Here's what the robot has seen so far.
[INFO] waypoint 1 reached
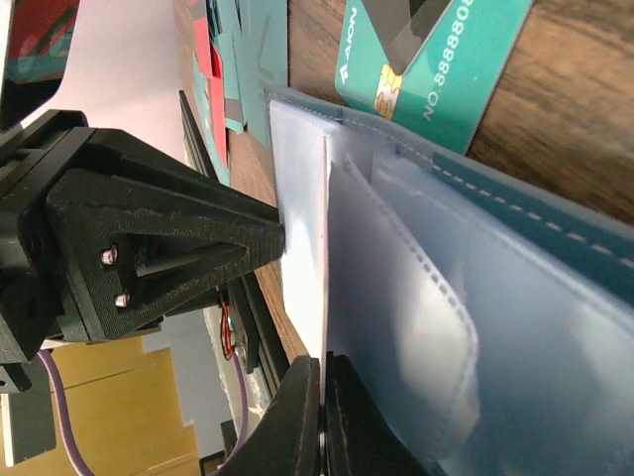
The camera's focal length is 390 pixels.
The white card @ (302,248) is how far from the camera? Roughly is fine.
5 inches
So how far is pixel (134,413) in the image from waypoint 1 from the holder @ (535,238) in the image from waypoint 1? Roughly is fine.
145 inches
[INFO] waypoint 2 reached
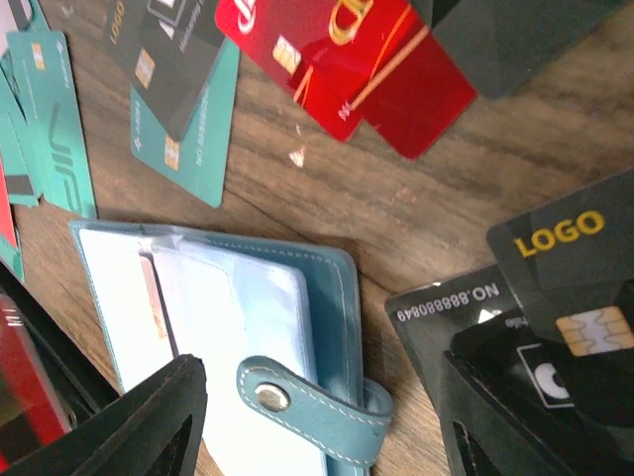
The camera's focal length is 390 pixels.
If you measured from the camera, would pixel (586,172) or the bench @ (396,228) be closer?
Pixel (586,172)
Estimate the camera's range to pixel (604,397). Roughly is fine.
3 inches
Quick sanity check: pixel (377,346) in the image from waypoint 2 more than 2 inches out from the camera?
Yes
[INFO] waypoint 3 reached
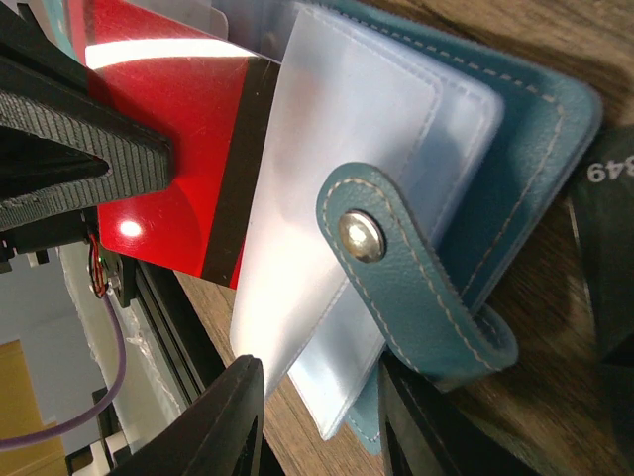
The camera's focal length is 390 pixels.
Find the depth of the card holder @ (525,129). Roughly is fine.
2 inches
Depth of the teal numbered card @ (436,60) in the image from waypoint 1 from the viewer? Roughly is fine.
3 inches
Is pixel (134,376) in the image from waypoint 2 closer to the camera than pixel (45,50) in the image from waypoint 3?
No
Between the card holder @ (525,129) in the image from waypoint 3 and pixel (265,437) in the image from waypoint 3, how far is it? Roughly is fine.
7 inches
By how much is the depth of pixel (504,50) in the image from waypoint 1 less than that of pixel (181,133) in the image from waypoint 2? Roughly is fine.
3 inches
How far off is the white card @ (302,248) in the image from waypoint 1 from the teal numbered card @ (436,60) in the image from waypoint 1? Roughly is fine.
3 inches
